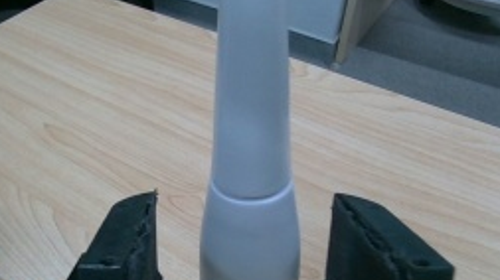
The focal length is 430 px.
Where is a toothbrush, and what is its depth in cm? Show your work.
Position in the image: (250, 225)
Edges: (208, 199), (293, 199)
Apparent size = 293 - 208 = 85 px
True size ≈ 1.4 cm
Depth = focal length × true size / apparent size = 430 × 1.4 / 85 = 7.1 cm
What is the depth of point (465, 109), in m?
1.209
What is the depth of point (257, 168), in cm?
6.5
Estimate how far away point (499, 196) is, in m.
0.273
